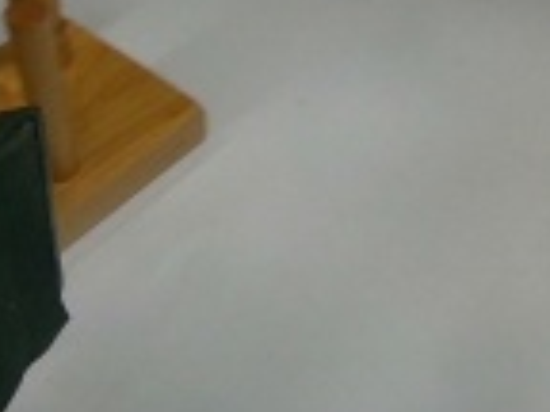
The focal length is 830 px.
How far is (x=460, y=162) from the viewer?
26.2cm

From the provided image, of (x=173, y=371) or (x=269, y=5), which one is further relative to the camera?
(x=269, y=5)

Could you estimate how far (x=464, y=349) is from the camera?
22.2 cm

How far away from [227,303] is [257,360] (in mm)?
19

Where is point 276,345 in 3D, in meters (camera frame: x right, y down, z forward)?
(0.001, 0.036, 0.223)

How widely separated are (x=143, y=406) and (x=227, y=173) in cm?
7.6

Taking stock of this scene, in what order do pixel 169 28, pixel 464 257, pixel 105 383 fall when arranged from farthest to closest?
pixel 169 28 > pixel 464 257 > pixel 105 383

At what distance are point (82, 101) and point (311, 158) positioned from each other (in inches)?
2.82

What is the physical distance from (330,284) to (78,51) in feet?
0.37

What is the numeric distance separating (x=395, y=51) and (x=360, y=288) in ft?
0.33

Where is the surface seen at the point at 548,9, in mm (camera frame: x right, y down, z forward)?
(108, -77, 312)

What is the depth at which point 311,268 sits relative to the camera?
23.8cm

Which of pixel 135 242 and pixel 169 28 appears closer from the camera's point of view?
pixel 135 242

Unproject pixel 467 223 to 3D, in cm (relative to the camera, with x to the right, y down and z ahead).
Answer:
(5.8, 0.5, 24.7)

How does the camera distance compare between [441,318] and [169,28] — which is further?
[169,28]

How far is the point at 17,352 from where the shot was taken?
8.5cm

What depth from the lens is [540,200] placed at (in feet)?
0.83

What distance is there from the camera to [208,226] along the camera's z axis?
9.72 inches

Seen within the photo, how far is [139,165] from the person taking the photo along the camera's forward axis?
0.812 feet

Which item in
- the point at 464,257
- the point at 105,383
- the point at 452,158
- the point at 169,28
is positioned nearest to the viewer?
the point at 105,383

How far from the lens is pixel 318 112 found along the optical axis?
276 millimetres

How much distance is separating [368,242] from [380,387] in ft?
0.15

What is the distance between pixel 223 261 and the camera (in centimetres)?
24.0
